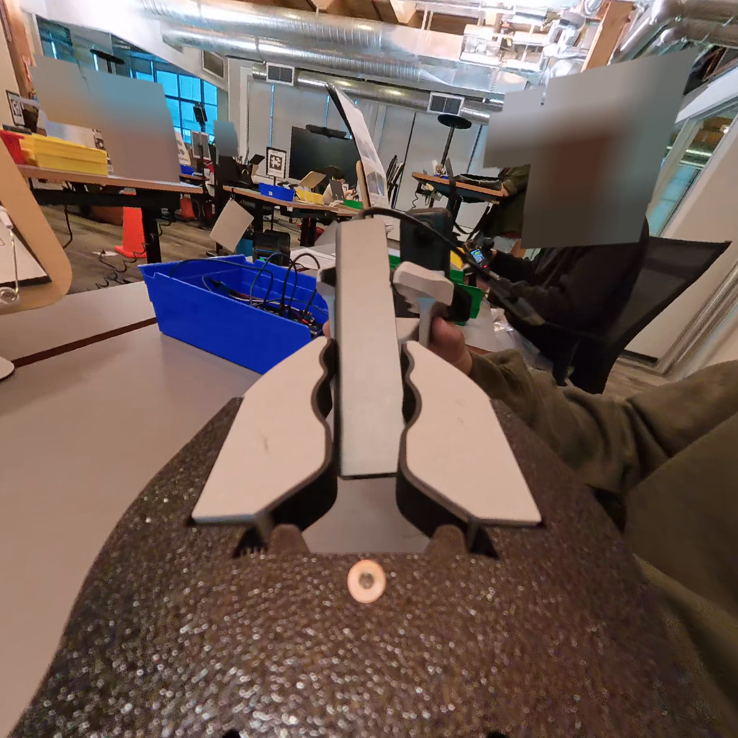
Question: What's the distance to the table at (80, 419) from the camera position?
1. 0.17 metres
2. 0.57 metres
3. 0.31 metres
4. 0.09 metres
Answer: 3.

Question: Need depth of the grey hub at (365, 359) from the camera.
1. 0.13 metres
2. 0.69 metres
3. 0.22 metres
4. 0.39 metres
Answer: 1.

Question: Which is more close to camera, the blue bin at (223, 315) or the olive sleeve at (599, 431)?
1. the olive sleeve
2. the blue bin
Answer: 1.

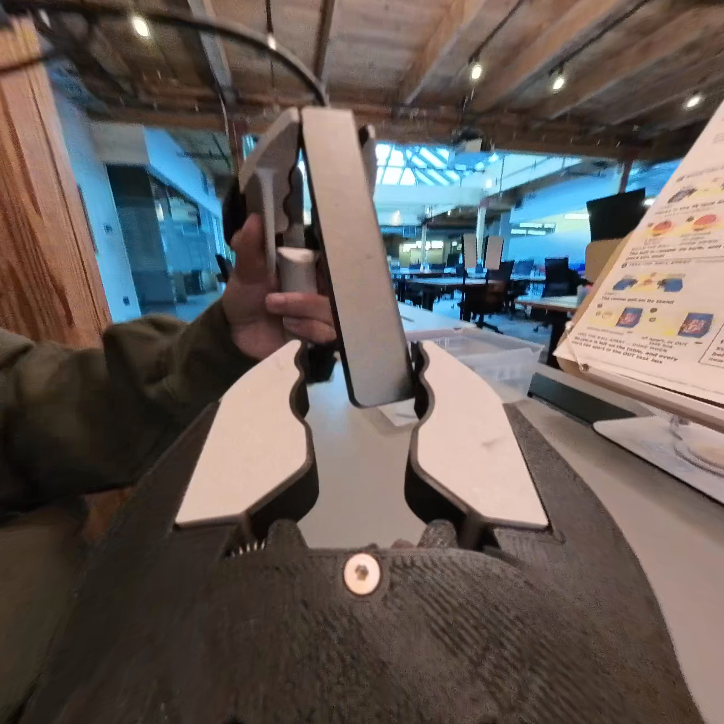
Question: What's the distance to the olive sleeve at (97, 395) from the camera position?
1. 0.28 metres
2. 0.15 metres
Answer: 1.

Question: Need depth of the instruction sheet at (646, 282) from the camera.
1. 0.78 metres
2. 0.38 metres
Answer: 2.

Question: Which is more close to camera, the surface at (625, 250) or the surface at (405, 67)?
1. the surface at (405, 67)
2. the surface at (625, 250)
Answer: 2.

